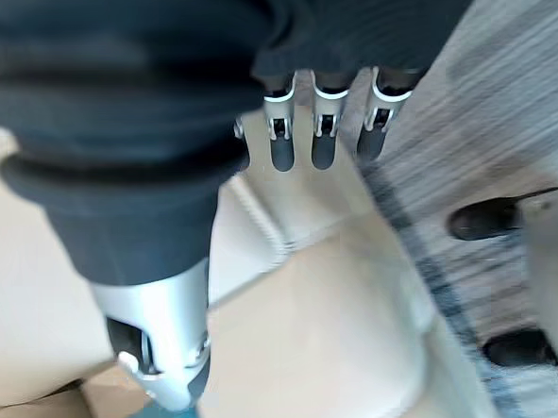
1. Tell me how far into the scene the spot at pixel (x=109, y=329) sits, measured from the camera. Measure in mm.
roughly 79 millimeters
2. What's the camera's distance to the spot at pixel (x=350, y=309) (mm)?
roughly 297 millimeters
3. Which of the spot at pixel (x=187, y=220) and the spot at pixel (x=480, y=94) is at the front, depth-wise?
the spot at pixel (x=187, y=220)
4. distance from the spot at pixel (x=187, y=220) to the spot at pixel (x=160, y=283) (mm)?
roughly 19 millimeters
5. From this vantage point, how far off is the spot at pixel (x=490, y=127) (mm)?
roughly 549 millimeters
